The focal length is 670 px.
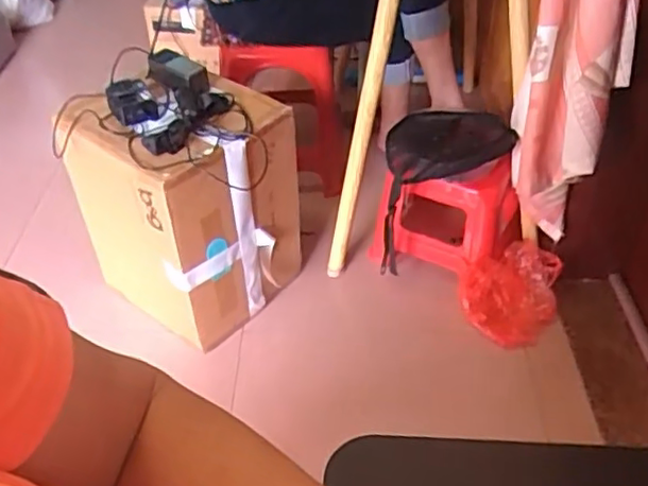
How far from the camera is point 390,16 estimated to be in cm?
134.6

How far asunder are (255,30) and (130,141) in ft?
1.75

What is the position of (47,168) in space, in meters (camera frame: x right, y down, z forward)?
(-1.042, -0.282, 2.511)

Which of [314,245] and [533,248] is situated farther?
[314,245]

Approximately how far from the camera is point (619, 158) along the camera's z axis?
4.573ft

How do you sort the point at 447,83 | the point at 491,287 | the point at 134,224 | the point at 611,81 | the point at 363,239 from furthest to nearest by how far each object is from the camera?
the point at 447,83, the point at 363,239, the point at 491,287, the point at 134,224, the point at 611,81

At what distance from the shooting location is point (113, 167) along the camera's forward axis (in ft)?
4.01

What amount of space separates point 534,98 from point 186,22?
1246mm

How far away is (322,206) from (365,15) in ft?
1.68

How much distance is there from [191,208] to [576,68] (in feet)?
2.32

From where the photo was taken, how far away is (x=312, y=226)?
175.1 centimetres

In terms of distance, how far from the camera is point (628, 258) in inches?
54.86

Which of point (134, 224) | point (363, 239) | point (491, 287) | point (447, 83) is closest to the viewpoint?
point (134, 224)

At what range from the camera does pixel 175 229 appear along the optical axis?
3.996ft

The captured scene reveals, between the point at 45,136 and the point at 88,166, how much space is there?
1.42 metres

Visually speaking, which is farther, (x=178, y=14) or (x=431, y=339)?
(x=178, y=14)

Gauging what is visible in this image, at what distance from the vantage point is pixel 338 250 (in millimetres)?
1525

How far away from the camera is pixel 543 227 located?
146.6 centimetres

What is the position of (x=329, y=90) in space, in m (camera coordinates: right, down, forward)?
(0.015, -0.389, 1.702)

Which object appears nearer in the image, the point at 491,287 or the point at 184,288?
the point at 184,288

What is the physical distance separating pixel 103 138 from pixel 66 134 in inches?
4.77

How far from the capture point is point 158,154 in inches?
45.89

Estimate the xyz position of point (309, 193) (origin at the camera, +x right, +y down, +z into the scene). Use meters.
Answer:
(-0.038, -0.129, 1.748)
